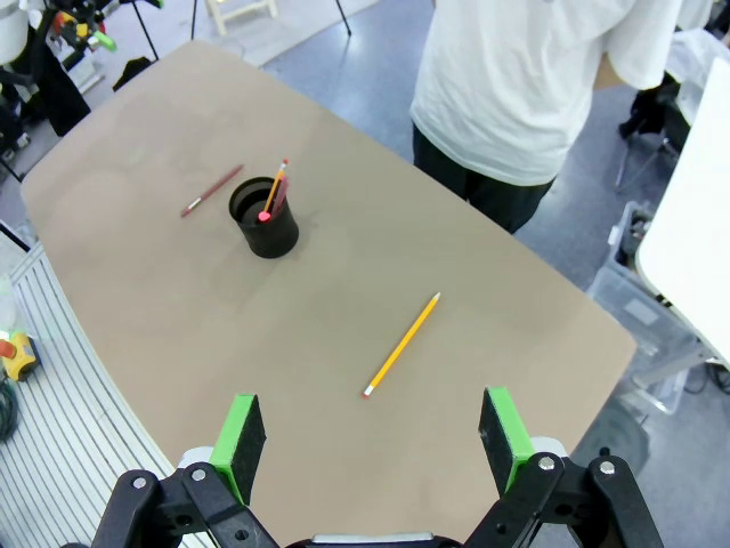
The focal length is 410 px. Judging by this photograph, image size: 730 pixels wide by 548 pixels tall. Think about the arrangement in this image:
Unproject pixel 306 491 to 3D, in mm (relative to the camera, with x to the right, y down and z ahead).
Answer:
(-77, 270, 487)

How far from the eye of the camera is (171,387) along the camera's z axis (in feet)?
1.80

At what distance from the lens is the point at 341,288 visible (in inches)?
23.60

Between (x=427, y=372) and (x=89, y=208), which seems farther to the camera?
(x=89, y=208)

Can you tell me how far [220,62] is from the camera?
84.0 cm

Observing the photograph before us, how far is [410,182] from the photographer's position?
66.8 centimetres

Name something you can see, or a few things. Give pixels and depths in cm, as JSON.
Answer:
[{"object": "holder", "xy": [266, 220], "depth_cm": 52.8}, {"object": "yellow pencil", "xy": [403, 344], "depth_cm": 55.5}]

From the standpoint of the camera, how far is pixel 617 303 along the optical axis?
1.44 meters

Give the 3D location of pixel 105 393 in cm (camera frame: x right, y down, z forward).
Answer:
(-50.8, 21.5, 67.7)

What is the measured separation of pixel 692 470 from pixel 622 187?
1.35 metres

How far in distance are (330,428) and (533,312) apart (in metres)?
0.33

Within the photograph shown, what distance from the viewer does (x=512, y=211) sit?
89.3 centimetres

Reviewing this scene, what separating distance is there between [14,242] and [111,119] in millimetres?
680

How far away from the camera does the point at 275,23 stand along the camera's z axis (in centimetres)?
240.7

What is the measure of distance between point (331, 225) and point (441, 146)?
32.8 cm

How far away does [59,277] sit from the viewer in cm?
63.0

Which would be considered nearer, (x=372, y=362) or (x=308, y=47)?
(x=372, y=362)

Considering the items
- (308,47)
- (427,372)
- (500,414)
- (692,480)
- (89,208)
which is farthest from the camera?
(308,47)
